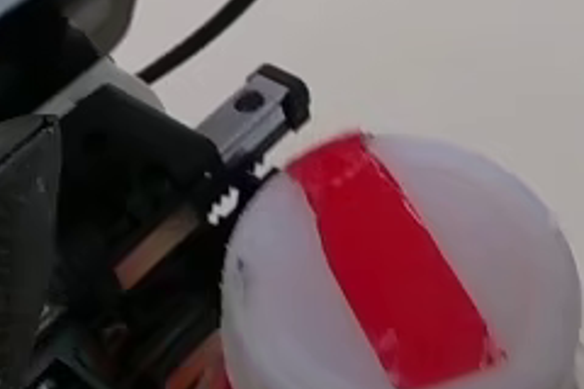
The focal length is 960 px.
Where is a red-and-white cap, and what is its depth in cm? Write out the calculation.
Position in the image: (402, 312)
Edge pixels: (223, 323), (575, 347)
Size in pixels = sqrt((575 - 223)^2 + (347 - 323)^2) = 353 px
Real size ≈ 3.9 cm
Distance = focal length * real size / size in pixels = 960 * 3.9 / 353 = 10.6 cm
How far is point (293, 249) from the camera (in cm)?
11.0
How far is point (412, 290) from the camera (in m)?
0.10
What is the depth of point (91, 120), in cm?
15.9
